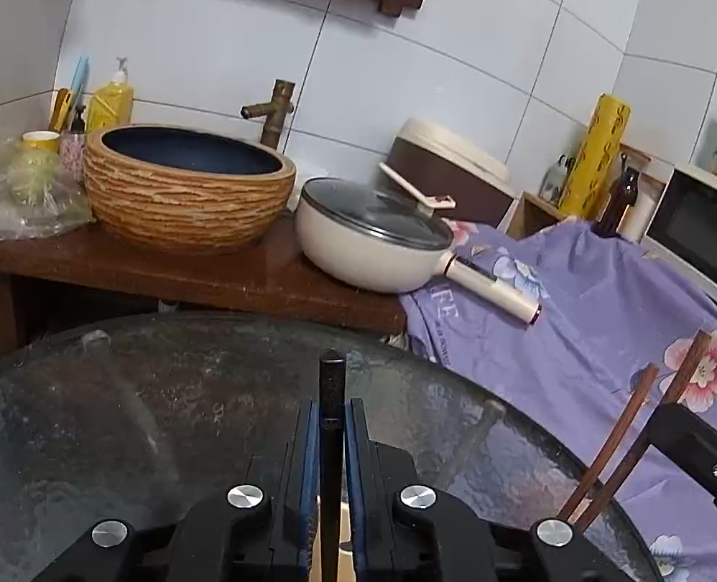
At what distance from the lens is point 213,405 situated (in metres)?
0.42

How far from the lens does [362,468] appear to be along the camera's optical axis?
0.09 meters

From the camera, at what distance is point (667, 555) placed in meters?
0.44

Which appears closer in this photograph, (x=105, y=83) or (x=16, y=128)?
(x=16, y=128)

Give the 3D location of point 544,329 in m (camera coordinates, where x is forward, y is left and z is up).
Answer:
(0.726, -0.329, -0.066)

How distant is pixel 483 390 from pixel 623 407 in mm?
298

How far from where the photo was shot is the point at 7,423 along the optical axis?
0.29 meters

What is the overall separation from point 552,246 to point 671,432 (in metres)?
0.96

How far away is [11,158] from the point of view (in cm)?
53.3

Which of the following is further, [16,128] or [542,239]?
[542,239]

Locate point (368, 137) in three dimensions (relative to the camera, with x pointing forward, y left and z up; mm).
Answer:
(1037, -28, 377)

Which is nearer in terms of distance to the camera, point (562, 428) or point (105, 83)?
point (562, 428)

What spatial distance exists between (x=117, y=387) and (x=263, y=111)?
64.2cm

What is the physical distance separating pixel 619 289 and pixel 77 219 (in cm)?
105.2

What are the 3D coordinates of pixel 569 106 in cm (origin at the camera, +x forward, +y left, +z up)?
(111.4, -62.7, 54.3)

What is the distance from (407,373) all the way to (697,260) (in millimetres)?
725

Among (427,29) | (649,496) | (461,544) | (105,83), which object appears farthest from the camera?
(427,29)

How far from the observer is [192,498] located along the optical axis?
31.4 centimetres

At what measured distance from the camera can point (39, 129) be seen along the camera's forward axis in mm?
748

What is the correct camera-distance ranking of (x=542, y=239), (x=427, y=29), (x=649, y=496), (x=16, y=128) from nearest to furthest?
(x=649, y=496) < (x=16, y=128) < (x=427, y=29) < (x=542, y=239)

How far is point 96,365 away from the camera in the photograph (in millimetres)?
400

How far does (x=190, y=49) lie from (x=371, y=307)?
69.5 cm

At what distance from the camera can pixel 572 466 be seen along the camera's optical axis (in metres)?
0.49
